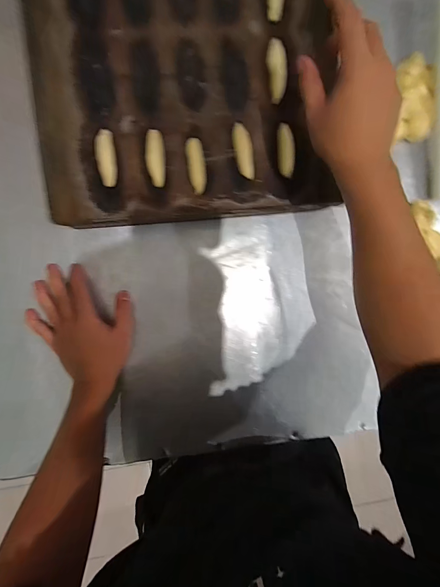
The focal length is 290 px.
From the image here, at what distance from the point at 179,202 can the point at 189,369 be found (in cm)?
23.9

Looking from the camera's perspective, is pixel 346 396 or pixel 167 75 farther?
pixel 346 396

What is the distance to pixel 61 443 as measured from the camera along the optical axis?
13.21 inches

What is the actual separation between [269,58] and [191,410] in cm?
50.1

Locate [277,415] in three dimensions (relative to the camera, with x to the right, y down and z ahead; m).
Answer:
(0.087, 0.186, 0.440)

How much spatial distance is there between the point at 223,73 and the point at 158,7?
4.60 inches

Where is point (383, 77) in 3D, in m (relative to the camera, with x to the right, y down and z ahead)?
(0.139, -0.184, 0.242)

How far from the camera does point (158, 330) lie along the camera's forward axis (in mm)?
414

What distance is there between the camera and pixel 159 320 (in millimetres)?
413

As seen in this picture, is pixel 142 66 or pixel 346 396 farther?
pixel 346 396

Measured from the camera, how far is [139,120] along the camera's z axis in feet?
1.258

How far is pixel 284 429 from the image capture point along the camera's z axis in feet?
1.452

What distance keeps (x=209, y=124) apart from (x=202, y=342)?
31.0cm

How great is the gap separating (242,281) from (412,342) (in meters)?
0.222

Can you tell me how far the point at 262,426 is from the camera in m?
0.437

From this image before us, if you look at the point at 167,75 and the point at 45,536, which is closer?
the point at 45,536

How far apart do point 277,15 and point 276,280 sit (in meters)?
0.358

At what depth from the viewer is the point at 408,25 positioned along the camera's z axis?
1.314 feet

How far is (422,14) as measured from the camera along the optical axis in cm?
39.0

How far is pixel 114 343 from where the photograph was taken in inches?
14.91

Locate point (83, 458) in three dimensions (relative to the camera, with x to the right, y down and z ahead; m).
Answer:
(-0.156, 0.189, 0.333)

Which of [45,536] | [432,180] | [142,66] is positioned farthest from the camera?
[432,180]

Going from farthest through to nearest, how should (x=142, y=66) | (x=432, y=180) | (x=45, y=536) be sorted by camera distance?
(x=432, y=180) > (x=142, y=66) > (x=45, y=536)
